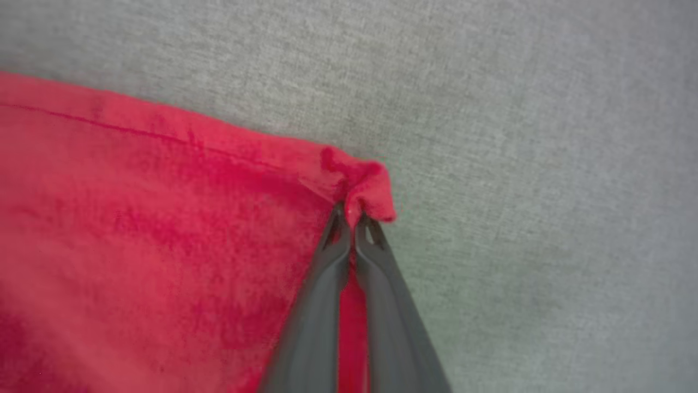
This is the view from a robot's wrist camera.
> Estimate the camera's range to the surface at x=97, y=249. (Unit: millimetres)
84 mm
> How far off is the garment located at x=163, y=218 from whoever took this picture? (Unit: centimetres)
8.7 cm
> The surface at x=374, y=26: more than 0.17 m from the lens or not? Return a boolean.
false
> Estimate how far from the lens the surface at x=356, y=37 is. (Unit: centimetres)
9.4 cm
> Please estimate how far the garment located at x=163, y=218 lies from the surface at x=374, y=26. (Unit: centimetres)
9.8 cm
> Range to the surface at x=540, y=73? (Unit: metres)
0.105 m
